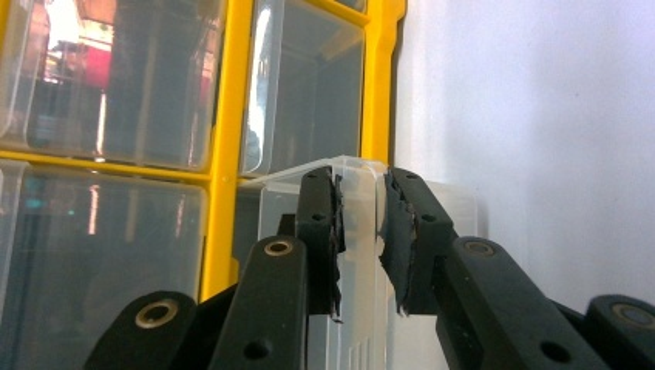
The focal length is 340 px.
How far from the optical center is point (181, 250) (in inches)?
6.40

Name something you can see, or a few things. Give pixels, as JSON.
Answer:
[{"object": "clear plastic drawer", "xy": [356, 202]}]

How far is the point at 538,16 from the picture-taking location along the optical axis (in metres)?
0.157

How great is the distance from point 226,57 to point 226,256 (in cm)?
10.3

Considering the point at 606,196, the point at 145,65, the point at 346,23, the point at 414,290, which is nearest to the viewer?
the point at 414,290

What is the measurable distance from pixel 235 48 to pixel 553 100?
156mm

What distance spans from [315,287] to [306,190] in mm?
25

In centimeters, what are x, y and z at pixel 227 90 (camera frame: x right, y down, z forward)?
(-5.2, -4.9, 17.4)

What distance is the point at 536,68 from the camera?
15.5 cm

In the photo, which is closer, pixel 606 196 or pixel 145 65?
pixel 606 196

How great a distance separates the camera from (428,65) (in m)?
0.213

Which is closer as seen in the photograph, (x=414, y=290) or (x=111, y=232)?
(x=414, y=290)

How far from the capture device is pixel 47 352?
13.3 centimetres

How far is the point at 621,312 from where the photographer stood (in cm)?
5.2

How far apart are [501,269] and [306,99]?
165 millimetres

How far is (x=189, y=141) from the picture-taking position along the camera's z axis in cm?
16.8

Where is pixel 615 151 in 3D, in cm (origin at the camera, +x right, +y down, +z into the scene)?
(11.0, -1.3, 12.8)

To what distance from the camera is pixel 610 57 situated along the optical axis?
5.18 inches
